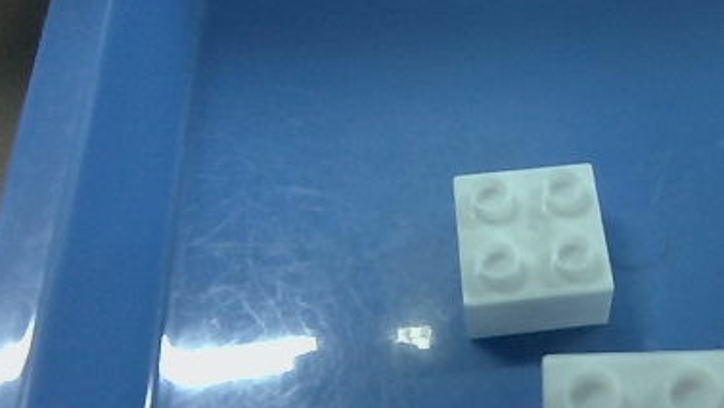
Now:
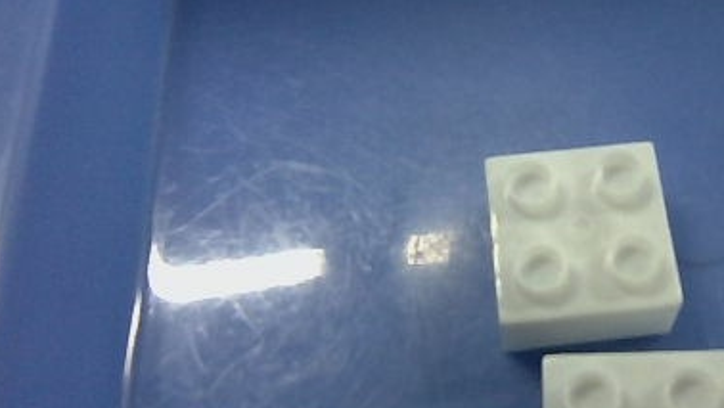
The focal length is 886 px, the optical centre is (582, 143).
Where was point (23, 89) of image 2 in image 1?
[77, 119]
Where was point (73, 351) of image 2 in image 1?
[109, 334]
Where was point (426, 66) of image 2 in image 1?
[406, 109]
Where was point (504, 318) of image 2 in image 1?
[467, 303]
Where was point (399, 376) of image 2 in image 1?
[379, 359]
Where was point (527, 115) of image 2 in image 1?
[491, 149]
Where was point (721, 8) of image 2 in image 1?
[655, 61]
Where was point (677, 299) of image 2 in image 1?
[609, 287]
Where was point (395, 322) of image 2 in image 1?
[377, 316]
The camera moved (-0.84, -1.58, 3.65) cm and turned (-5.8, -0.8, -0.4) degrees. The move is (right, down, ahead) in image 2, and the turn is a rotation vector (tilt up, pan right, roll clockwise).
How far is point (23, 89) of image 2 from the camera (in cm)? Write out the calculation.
In image 1: (77, 119)
Lens distortion: small
Without the rotation = (77, 119) rotated by (5.8, 0.8, 0.4) degrees = (90, 26)
Shift in x = 90 - 23 = 67 px
Pixels from centre = 90 - 582 = -492 px
Depth = (focal length · move right - pixels from centre · move ahead) / shift = (886 · (-0.84) - (-492) · 3.65) / 67 = (-744.24 - (-1795.8)) / 67 = 1051.56 / 67 = 15.7 cm
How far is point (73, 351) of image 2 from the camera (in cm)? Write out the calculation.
In image 1: (109, 334)
Lens distortion: small
Without the rotation = (109, 334) rotated by (5.8, 0.8, 0.4) degrees = (131, 238)
Shift in y = 238 - 351 = -113 px
Pixels from centre = 238 - 143 = 95 px
Depth = (focal length · move down - pixels from centre · move ahead) / shift = (886 · (-1.58) - 95 · 3.65) / (-113) = (-1399.88 - 346.75) / (-113) = -1746.63 / (-113) = 15.5 cm
